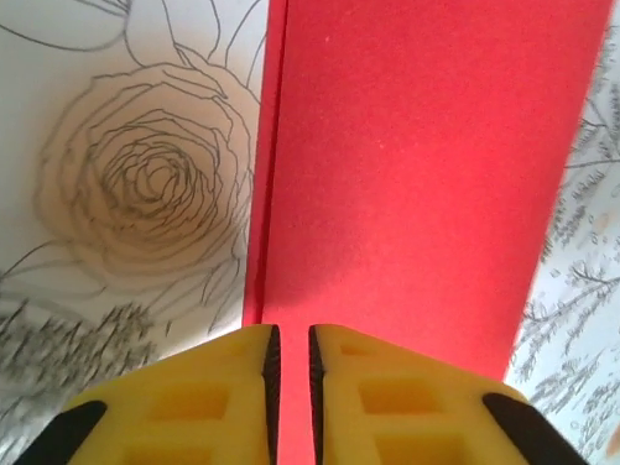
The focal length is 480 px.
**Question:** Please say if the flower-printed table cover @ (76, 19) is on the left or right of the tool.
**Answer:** left

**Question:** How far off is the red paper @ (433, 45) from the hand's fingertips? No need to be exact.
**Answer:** 7 cm

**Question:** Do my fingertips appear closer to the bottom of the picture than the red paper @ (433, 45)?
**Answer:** yes

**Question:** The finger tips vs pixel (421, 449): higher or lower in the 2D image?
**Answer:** higher

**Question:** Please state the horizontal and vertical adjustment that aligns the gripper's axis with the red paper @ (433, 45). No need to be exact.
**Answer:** right by 3 cm, up by 5 cm

